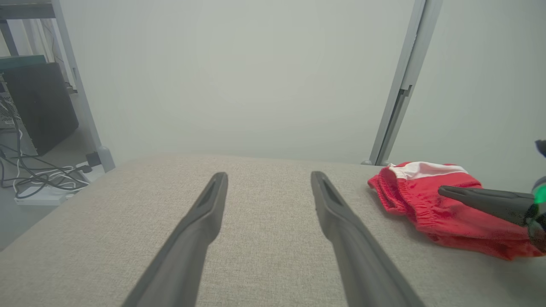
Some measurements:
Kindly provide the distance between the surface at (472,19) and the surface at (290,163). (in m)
0.652 m
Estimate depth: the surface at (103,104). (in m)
0.650 m
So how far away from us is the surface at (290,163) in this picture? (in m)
0.437 m
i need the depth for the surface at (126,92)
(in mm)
635 mm
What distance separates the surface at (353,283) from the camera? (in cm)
6.2 cm
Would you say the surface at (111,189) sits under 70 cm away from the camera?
Yes
